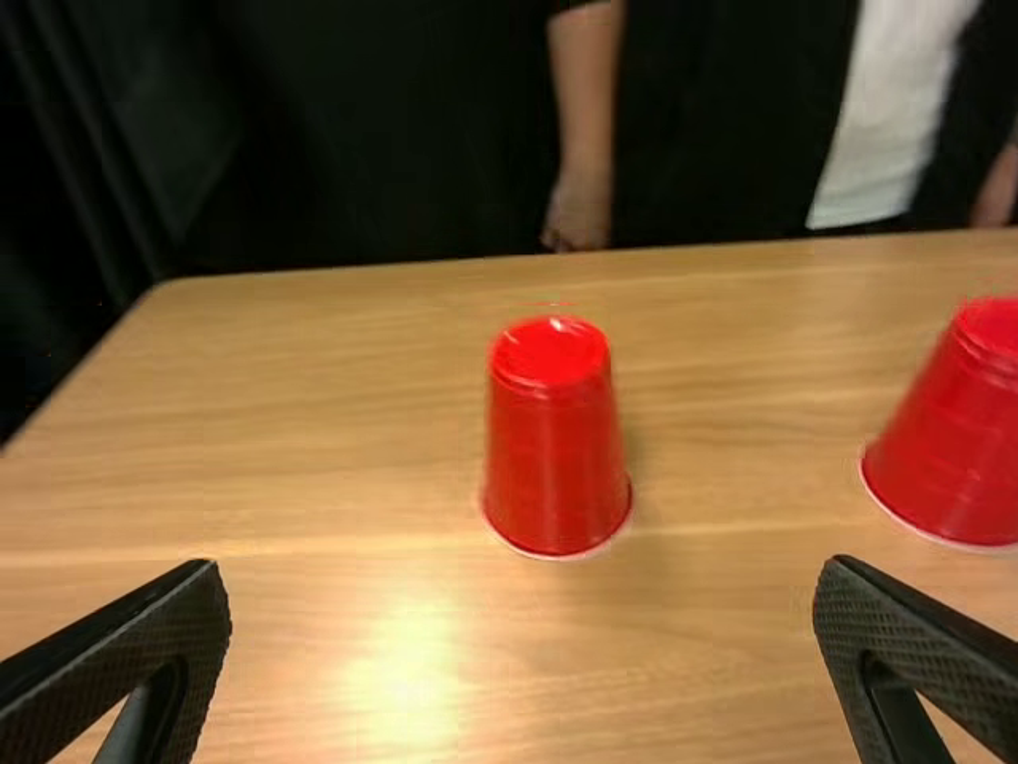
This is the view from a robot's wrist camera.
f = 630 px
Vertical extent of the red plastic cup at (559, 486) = 11 cm
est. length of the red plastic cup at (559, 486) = 13 cm
